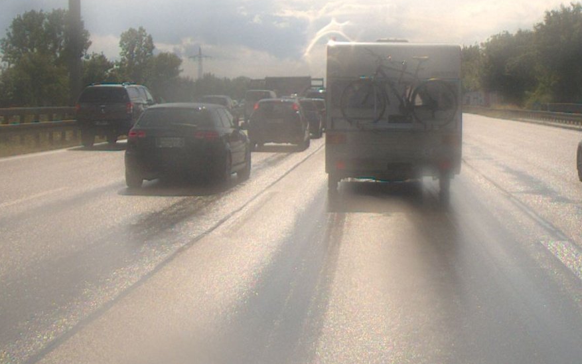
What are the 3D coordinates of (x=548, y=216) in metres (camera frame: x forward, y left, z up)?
(14.13, -3.42, -0.44)

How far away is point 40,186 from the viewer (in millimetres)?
18543

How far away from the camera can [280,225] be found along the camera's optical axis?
1318 cm

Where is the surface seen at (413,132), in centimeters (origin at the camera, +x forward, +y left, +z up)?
(1638, -187, 72)

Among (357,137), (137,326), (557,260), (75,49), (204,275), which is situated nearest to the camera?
(137,326)

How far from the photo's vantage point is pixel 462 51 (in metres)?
16.5

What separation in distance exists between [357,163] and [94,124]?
16.9m

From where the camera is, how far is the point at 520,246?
11336 millimetres

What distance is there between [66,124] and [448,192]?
20078 mm

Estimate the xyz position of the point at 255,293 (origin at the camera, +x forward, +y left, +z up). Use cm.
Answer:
(865, 28, -84)

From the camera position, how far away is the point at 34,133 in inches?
1230

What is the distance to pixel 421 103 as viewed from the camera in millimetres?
16098

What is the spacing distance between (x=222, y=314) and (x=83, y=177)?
1323 centimetres

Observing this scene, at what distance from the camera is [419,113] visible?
52.9ft

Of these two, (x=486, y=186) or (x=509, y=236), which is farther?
(x=486, y=186)

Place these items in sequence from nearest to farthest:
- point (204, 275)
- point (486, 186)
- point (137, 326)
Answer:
point (137, 326) → point (204, 275) → point (486, 186)

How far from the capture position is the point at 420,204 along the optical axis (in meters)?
16.7

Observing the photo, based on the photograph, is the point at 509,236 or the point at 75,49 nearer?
the point at 509,236

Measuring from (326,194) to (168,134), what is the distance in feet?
9.07

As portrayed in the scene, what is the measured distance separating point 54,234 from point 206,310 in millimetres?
4813

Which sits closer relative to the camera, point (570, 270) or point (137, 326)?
point (137, 326)

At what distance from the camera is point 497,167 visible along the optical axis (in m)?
23.9

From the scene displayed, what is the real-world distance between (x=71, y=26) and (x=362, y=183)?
2574cm
